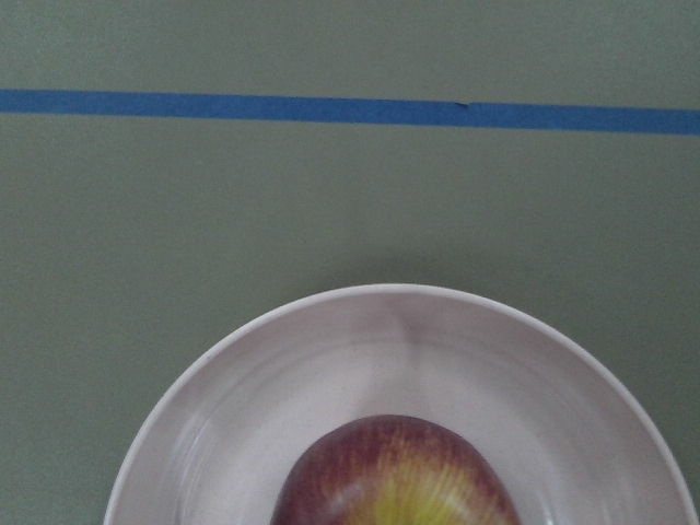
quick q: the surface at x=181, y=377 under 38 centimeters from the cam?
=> yes
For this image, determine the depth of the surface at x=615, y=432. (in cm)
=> approx. 17.3 centimeters
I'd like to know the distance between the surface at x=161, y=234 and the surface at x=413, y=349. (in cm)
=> approx. 11.0 centimeters
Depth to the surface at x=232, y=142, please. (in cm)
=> approx. 20.5 centimeters
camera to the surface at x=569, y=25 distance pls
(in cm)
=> approx. 20.1 centimeters
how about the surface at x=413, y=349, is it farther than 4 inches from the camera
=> yes
